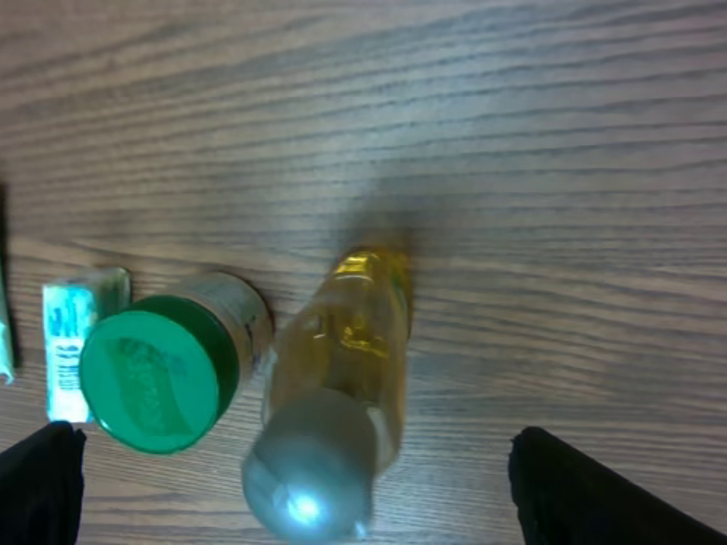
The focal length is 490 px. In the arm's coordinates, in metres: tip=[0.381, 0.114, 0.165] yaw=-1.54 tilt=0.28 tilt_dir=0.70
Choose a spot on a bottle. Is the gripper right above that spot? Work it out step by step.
Bottle: at (329, 441)
Spot straight below the gripper: (333, 374)
Gap right in the picture ≈ 0.002 m
Gap up in the picture ≈ -0.007 m
Picture right, in the arm's axes = (cos(yaw), sin(yaw)) = (cos(-1.54), sin(-1.54)) = (0.031, -1.000)
Picture up, in the arm's axes = (-sin(yaw), cos(yaw)) = (1.000, 0.031)
Move = gap right * picture right + gap up * picture up = 0.002 * (0.031, -1.000) + (-0.007) * (1.000, 0.031) = (-0.007, -0.002) m
Goal = tip + move = (0.381, 0.114) + (-0.007, -0.002) = (0.374, 0.112) m
Distance to move = sqrt((-0.007)^2 + (-0.002)^2) = 0.007 m
Lined up (within 0.02 m)? 0.007 < 0.02, so yes
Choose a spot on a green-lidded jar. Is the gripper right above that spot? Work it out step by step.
Green-lidded jar: at (173, 353)
Spot straight below the gripper: (333, 374)
Gap right in the picture ≈ -0.073 m
Gap up in the picture ≈ -0.022 m, ignoring height (the point only appears above the landing spot because of the viewpoint)
Picture right, in the arm's axes = (cos(yaw), sin(yaw)) = (cos(-1.54), sin(-1.54)) = (0.031, -1.000)
Picture up, in the arm's axes = (-sin(yaw), cos(yaw)) = (1.000, 0.031)
Move = gap right * picture right + gap up * picture up = -0.073 * (0.031, -1.000) + (-0.022) * (1.000, 0.031) = (-0.024, 0.072) m
Goal = tip + move = (0.381, 0.114) + (-0.024, 0.072) = (0.357, 0.186) m
Distance to move = sqrt((-0.024)^2 + 0.072^2) = 0.076 m
Lined up (within 0.02 m)? 0.076 >= 0.02, so no
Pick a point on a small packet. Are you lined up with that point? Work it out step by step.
Small packet: at (82, 297)
Spot straight below the gripper: (333, 374)
Gap right in the picture ≈ -0.139 m
Gap up in the picture ≈ -0.012 m, ignoring height (the point only appears above the landing spot because of the viewpoint)
Picture right, in the arm's axes = (cos(yaw), sin(yaw)) = (cos(-1.54), sin(-1.54)) = (0.031, -1.000)
Picture up, in the arm's axes = (-sin(yaw), cos(yaw)) = (1.000, 0.031)
Move = gap right * picture right + gap up * picture up = -0.139 * (0.031, -1.000) + (-0.012) * (1.000, 0.031) = (-0.016, 0.139) m
Goal = tip + move = (0.381, 0.114) + (-0.016, 0.139) = (0.365, 0.253) m
Distance to move = sqrt((-0.016)^2 + 0.139^2) = 0.140 m
Lined up (within 0.02 m)? 0.140 >= 0.02, so no
